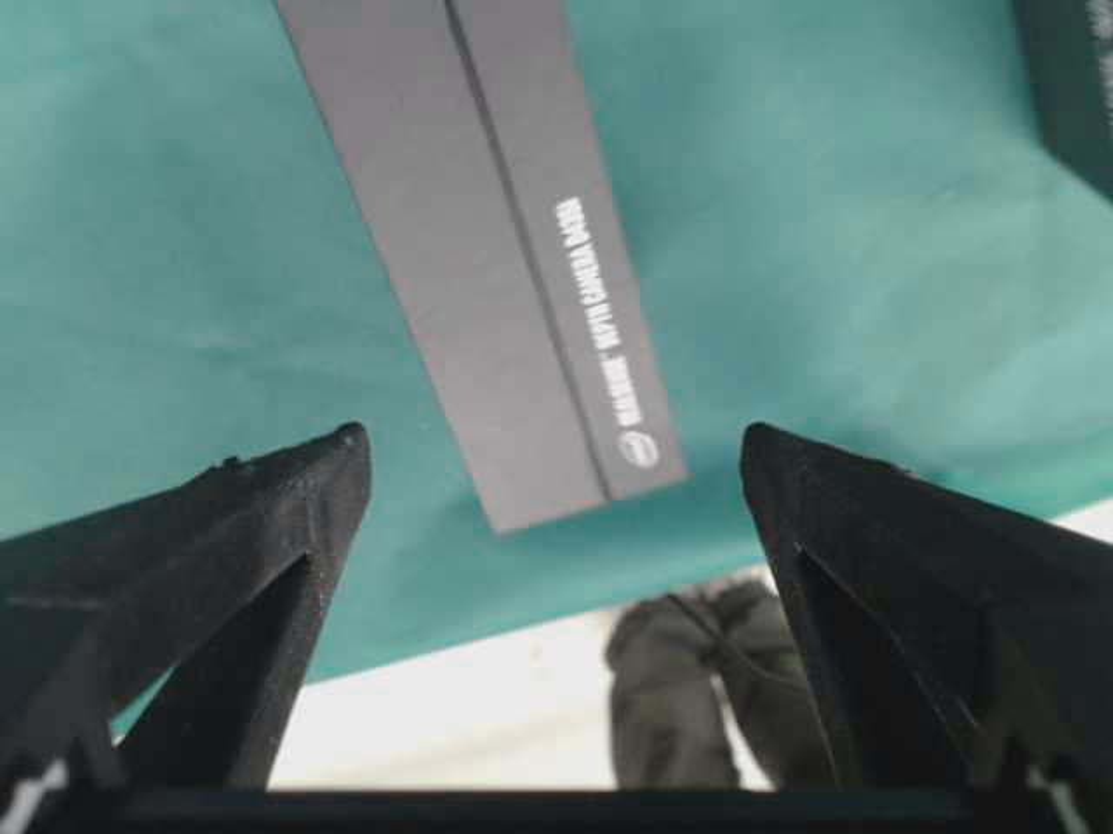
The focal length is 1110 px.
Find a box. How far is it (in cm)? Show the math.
Location: (487, 242)
Edge pixels: (387, 268), (612, 202)
Size in the image = √((612 − 387)² + (268 − 202)²) = 234 px
Real size ≈ 4.9 cm
Depth = focal length × real size ÷ size in the image = 1110 × 4.9 ÷ 234 = 23.2 cm
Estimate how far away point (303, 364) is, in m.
0.339
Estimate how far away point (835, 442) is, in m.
0.381
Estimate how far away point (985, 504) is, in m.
0.119
